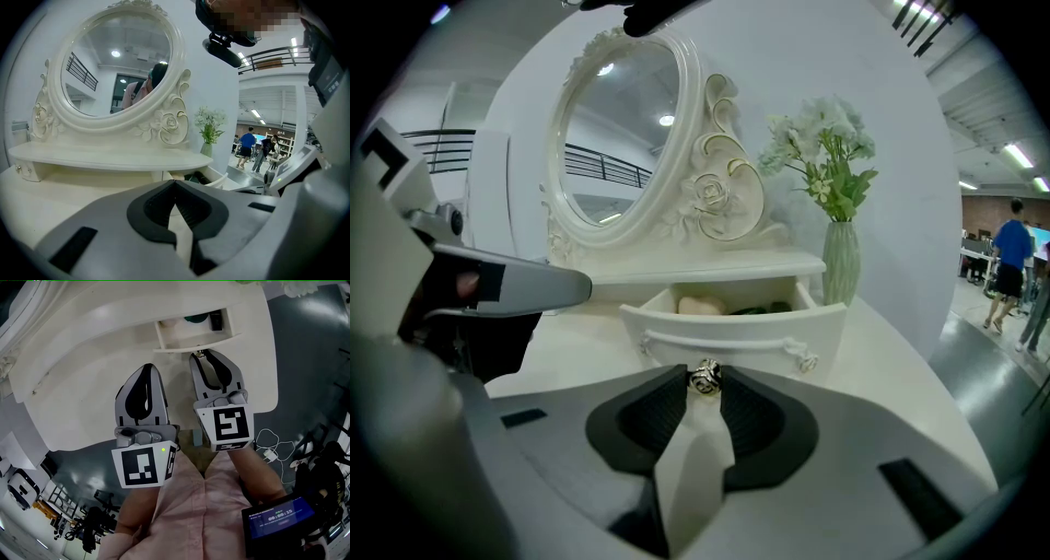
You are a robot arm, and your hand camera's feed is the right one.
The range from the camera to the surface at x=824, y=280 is 20.7 cm.
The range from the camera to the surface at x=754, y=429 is 6.4 cm.
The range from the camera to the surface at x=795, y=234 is 26.9 cm.
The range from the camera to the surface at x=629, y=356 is 18.9 cm.
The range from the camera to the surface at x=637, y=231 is 30.4 cm.
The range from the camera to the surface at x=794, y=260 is 14.3 cm.
